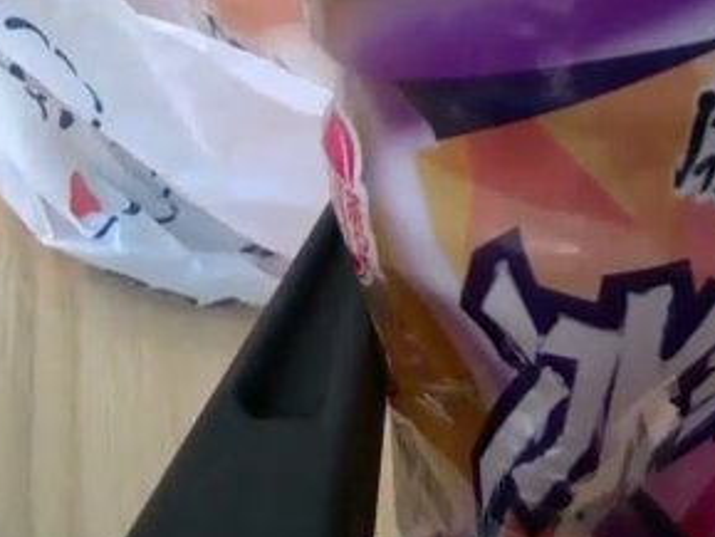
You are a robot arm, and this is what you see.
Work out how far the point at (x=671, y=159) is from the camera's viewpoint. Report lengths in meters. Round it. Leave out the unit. 0.06
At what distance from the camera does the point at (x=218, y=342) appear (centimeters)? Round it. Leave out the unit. 26
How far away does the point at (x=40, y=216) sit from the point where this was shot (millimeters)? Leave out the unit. 210
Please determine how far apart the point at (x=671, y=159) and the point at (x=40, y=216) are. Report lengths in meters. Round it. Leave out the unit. 0.18
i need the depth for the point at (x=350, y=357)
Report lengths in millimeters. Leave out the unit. 87
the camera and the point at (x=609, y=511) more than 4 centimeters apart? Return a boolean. true
